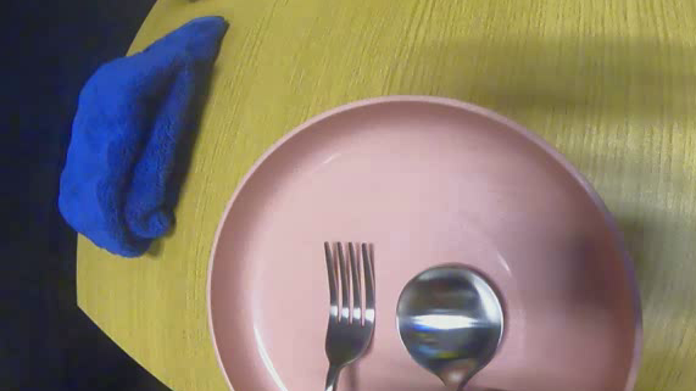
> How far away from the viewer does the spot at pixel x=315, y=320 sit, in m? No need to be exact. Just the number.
0.19
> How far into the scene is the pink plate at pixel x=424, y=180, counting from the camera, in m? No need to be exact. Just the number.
0.17
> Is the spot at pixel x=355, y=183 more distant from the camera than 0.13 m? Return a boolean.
True
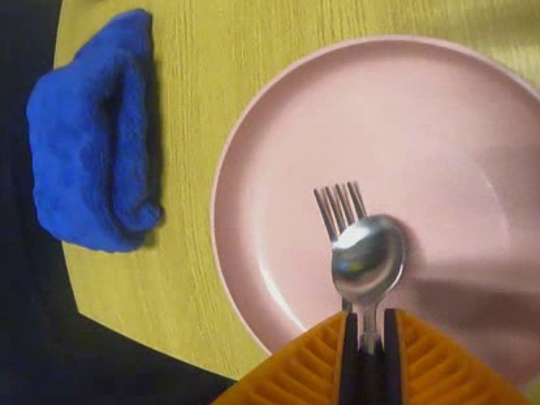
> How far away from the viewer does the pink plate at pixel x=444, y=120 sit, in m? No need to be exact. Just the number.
0.17
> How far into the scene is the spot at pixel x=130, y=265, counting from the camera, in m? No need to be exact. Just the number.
0.37
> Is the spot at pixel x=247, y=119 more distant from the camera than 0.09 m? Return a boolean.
True
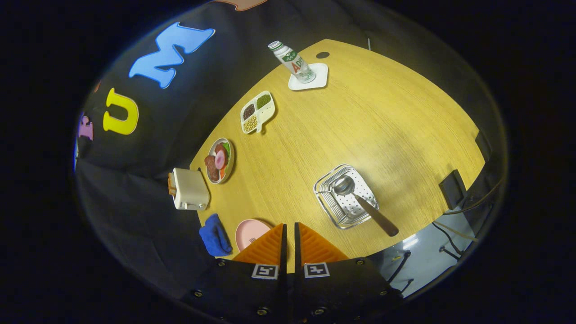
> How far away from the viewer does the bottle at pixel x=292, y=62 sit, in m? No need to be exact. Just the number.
0.32
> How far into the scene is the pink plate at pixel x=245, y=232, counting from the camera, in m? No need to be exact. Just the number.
0.41
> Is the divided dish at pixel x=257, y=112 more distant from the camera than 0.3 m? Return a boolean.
True
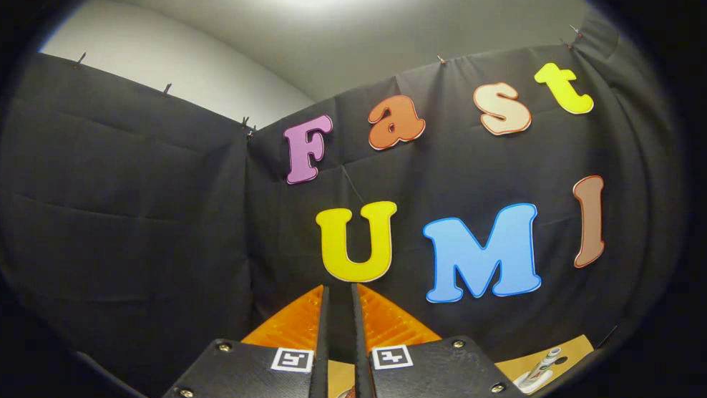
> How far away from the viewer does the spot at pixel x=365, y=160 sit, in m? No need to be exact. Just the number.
0.85
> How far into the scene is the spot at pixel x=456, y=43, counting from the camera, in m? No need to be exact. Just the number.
1.74
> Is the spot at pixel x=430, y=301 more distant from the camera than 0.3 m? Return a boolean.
True
